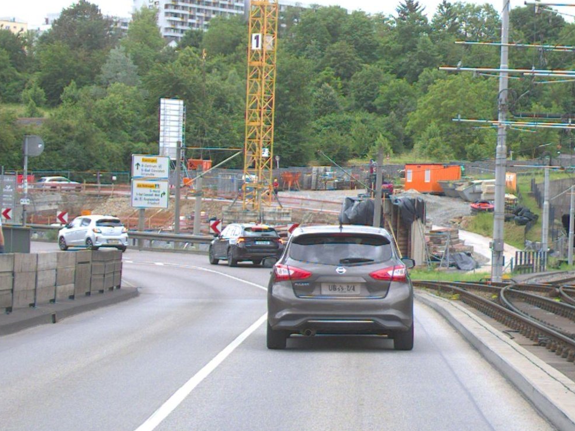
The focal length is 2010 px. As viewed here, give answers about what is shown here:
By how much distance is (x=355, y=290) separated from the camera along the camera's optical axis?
23.1 m

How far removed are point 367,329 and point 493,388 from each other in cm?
460

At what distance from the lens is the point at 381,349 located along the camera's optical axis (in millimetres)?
24244

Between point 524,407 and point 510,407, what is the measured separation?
0.38 feet

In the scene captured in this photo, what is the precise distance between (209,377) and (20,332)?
6.90 metres

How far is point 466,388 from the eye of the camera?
18.5 meters

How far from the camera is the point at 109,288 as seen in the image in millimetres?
37679

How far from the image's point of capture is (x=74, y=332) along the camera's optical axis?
88.8 feet

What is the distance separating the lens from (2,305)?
1051 inches

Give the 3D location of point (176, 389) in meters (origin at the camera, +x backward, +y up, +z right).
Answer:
(-18.20, -1.57, -1.00)

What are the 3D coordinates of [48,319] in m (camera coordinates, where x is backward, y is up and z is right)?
(-28.18, -1.44, -3.33)

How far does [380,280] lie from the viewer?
909 inches

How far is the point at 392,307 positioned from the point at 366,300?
1.07 ft

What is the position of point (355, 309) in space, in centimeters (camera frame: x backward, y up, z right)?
(-2299, -107, 78)

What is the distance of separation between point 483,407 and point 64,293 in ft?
53.5

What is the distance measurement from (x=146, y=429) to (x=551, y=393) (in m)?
4.03

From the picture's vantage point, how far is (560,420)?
15520 millimetres

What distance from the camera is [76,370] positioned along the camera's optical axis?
20.1 m
